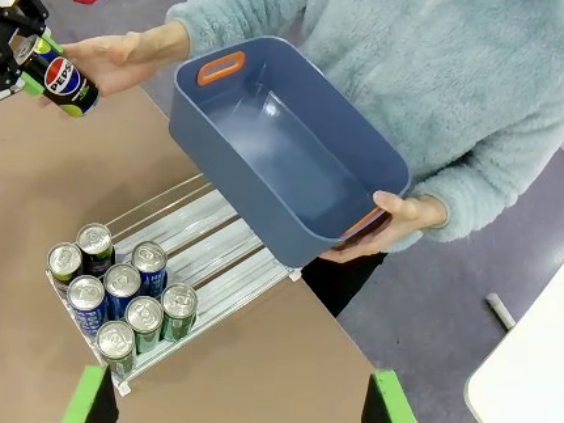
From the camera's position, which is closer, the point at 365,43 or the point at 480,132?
the point at 480,132

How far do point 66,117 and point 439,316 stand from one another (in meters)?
1.694

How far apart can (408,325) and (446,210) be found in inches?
54.64

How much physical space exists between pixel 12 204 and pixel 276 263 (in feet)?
1.664

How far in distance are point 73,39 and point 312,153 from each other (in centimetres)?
206.7

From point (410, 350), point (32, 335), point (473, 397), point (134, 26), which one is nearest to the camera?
point (32, 335)

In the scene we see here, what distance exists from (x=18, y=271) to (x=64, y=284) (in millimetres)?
146

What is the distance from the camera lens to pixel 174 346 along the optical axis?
72.3 centimetres

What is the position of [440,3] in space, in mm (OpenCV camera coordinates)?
(217, -280, 568)

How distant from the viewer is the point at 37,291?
0.708 m

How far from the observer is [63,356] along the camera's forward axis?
66.6 centimetres

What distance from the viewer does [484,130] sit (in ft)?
2.027

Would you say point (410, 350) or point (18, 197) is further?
point (410, 350)

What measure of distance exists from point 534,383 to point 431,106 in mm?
667

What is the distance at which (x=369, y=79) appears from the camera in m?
0.692

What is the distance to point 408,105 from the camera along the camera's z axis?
66.3 cm

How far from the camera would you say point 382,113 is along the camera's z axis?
0.702 metres

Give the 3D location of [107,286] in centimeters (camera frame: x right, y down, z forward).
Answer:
(-23.7, 10.1, 60.7)

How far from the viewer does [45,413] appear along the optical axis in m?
0.612

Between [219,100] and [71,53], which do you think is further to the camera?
[219,100]

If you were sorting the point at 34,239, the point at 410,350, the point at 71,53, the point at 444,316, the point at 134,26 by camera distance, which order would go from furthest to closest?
1. the point at 134,26
2. the point at 444,316
3. the point at 410,350
4. the point at 34,239
5. the point at 71,53

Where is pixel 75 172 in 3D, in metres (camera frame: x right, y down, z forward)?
(-0.395, -0.080, 0.842)

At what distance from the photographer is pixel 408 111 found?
0.668 metres
